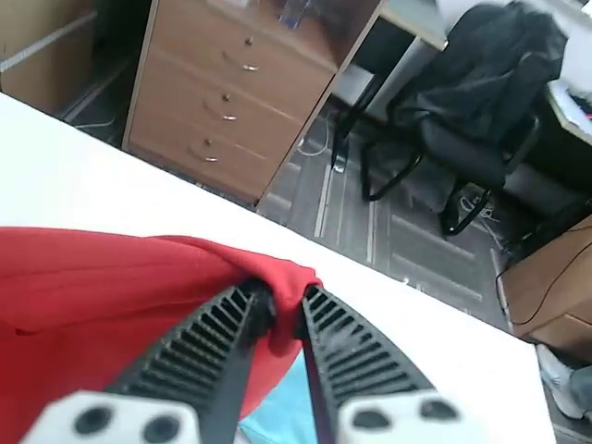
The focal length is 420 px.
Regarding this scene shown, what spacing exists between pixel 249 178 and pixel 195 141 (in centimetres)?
22.7

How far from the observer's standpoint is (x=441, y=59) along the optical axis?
179.8cm

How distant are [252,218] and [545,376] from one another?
64.01 inches

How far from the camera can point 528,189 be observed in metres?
2.155

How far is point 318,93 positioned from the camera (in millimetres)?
1255

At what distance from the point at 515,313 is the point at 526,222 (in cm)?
68.8

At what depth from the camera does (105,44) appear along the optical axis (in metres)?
1.869

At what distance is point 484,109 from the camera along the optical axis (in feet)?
5.923

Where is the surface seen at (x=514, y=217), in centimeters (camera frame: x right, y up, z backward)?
(113.9, 2.5, -228.1)

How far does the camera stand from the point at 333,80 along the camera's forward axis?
1.218 metres

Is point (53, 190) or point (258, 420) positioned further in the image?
point (53, 190)

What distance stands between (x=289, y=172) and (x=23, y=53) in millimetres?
997

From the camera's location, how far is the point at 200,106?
1.347 meters

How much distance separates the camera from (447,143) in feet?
5.561

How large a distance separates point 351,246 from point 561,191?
1227 mm

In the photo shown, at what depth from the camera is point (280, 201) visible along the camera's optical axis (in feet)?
5.398

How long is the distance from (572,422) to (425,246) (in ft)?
2.819

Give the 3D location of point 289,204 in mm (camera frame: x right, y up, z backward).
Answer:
(-62, 69, -1654)

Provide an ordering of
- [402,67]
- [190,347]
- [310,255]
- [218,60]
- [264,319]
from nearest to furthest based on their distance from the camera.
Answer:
1. [190,347]
2. [264,319]
3. [310,255]
4. [218,60]
5. [402,67]

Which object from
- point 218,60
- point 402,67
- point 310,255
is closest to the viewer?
point 310,255

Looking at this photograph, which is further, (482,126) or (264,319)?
(482,126)

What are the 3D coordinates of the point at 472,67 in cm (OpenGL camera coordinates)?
(69.8, 64.7, -175.6)

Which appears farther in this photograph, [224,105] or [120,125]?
[120,125]
